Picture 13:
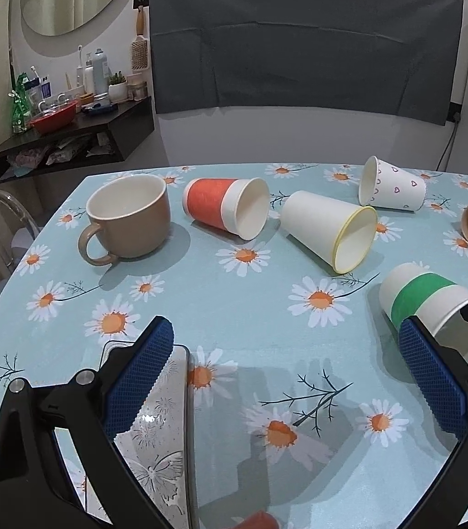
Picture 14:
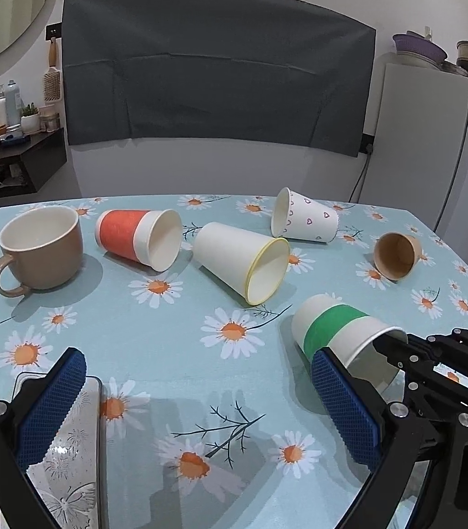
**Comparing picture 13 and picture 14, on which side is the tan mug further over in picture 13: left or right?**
Right

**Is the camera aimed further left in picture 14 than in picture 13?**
No

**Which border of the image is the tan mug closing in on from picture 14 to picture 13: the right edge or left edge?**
Right edge

